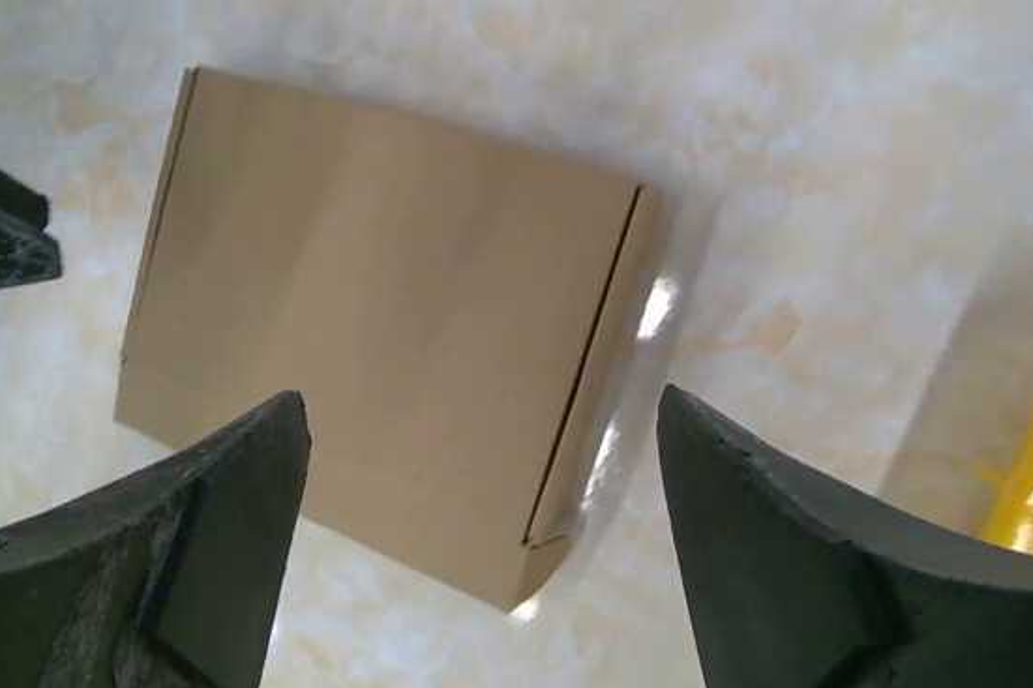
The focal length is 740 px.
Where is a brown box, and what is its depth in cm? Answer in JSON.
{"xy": [430, 276], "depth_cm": 26.9}
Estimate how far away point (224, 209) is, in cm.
30.0
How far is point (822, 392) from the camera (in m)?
0.26
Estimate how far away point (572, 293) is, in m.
0.25
